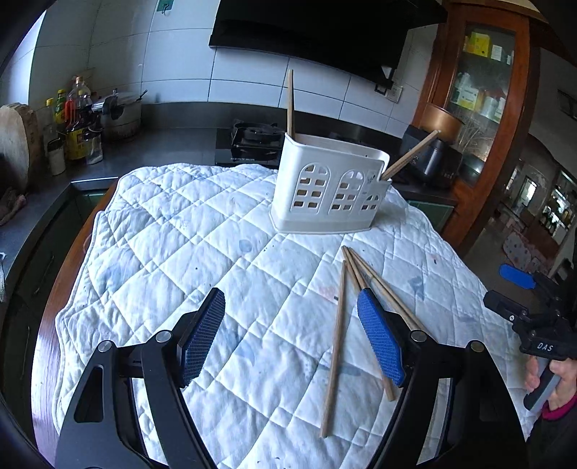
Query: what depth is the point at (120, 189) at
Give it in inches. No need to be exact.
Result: 14 inches
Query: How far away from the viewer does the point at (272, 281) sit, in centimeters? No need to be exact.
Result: 27 centimeters
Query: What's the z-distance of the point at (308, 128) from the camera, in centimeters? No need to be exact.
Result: 102 centimeters
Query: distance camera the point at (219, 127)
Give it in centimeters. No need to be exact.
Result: 88 centimeters
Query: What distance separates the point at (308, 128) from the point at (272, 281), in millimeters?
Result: 952 millimeters
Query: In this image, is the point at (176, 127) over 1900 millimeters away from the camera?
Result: no
